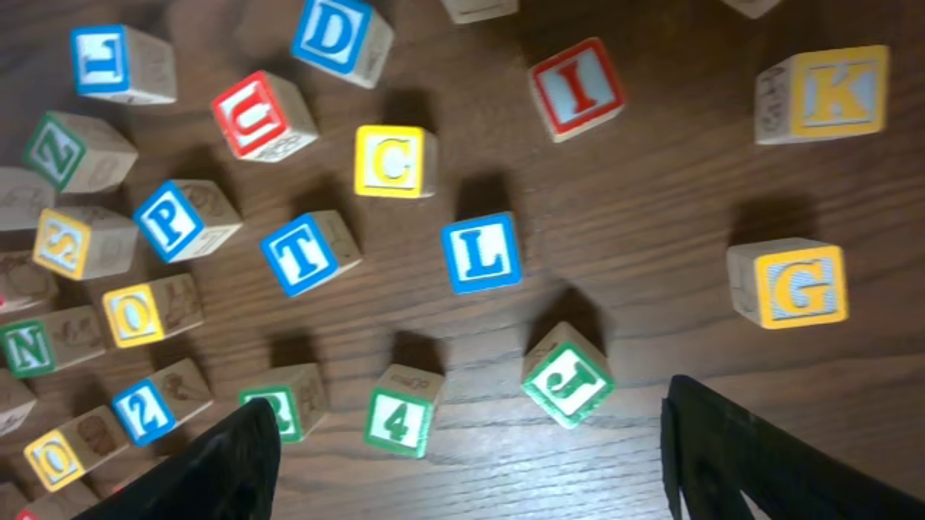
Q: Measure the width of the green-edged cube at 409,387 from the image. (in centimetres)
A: 3.0 centimetres.
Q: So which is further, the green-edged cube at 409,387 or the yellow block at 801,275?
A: The green-edged cube.
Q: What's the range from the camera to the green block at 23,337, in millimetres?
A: 251 millimetres.
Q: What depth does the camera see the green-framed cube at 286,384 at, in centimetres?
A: 22.7 centimetres.
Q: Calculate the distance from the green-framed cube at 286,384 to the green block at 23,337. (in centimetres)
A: 15.4 centimetres.
